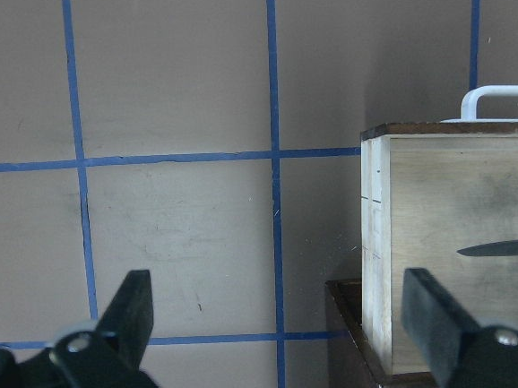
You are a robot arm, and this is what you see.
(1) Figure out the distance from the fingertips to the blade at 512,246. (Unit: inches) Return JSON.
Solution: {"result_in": 13.7}
